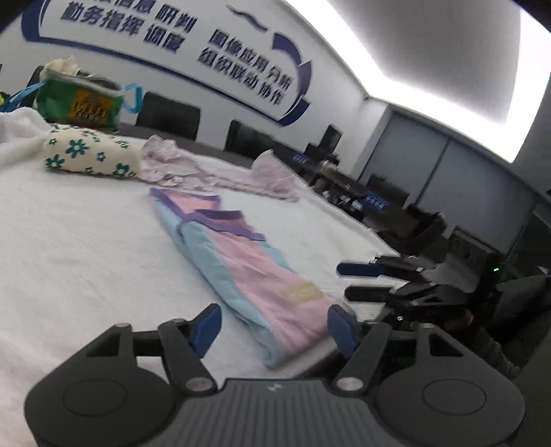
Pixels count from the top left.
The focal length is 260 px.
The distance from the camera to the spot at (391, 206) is 241.4 centimeters.
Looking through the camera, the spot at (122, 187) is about 31.9 centimeters away.
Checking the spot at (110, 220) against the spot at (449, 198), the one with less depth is the spot at (110, 220).
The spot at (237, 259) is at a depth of 23.5 centimeters.
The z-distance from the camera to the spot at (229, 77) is 241.9 centimeters.
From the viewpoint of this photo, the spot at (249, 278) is 22.1 centimeters away.
